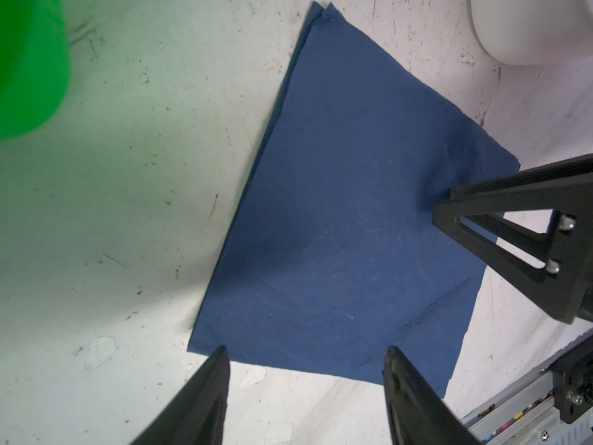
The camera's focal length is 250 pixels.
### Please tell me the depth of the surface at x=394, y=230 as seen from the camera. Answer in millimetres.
I'd say 174mm.

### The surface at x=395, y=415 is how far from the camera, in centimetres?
Around 8.6cm.

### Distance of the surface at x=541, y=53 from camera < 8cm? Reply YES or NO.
NO

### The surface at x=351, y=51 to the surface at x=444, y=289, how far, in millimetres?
Around 175mm.

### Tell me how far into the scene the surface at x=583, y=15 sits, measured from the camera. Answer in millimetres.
127mm.

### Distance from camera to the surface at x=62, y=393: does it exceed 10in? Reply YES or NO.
NO

